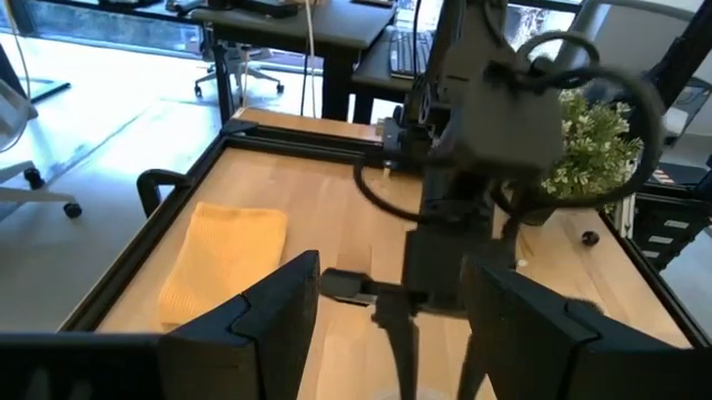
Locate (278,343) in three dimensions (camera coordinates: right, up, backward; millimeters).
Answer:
(-15, -25, -65)

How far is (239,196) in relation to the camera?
23.10 inches

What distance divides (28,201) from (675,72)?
2194 mm

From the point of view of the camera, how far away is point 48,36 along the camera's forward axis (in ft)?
10.612

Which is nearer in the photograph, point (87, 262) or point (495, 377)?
point (495, 377)

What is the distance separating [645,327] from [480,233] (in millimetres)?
394

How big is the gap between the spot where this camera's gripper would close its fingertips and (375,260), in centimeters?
40.9

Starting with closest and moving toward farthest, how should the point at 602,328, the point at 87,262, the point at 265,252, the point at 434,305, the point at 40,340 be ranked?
1. the point at 40,340
2. the point at 602,328
3. the point at 434,305
4. the point at 265,252
5. the point at 87,262

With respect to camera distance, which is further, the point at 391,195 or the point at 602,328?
the point at 391,195

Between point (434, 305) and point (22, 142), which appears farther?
point (22, 142)

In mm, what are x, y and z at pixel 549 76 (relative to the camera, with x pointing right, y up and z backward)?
(112, 76, -210)

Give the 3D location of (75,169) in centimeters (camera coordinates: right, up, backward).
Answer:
(-152.8, 18.9, -191.5)

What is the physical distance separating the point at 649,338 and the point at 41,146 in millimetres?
2762

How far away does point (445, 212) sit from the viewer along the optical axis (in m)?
0.268

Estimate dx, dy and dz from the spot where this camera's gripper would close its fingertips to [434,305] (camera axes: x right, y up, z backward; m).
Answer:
(0.043, -0.052, -0.146)

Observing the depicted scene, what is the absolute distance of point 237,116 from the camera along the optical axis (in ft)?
2.576

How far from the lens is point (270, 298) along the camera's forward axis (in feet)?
0.236

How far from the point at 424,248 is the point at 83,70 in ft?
12.181

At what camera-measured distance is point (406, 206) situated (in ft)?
2.039

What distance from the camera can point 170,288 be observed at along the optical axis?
38.9cm

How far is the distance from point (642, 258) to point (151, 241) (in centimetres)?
75.1

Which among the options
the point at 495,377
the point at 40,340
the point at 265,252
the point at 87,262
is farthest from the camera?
the point at 87,262

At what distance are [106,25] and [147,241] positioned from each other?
3.692 meters

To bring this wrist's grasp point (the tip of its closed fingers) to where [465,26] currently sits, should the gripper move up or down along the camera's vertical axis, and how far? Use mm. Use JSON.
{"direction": "up", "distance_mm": 177}

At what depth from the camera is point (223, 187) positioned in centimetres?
59.9

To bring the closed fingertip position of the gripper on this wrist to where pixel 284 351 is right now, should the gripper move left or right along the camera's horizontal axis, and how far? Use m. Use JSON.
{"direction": "left", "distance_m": 0.024}

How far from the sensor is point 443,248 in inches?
9.98
